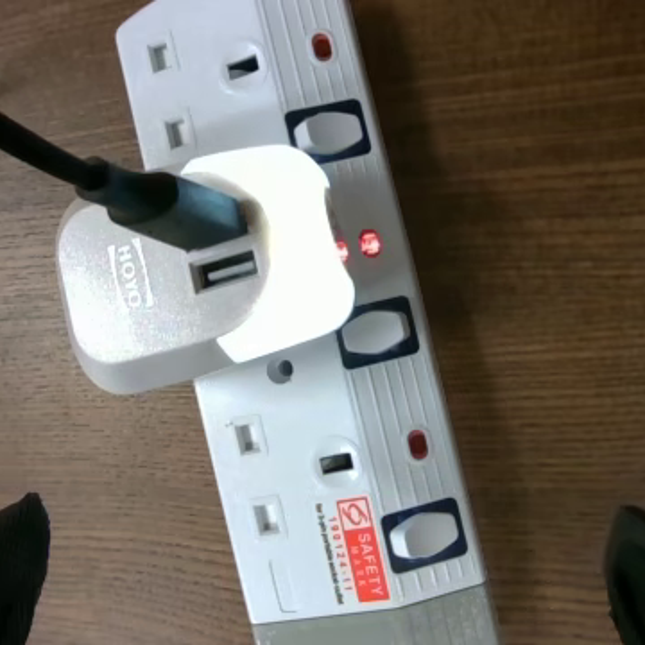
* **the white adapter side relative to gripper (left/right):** Left.
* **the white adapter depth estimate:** 125 mm.
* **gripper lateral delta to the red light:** Right: 11 mm.
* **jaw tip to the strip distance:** 60 mm.
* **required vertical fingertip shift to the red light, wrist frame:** Up: 26 mm.
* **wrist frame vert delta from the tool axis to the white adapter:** Up: 29 mm.
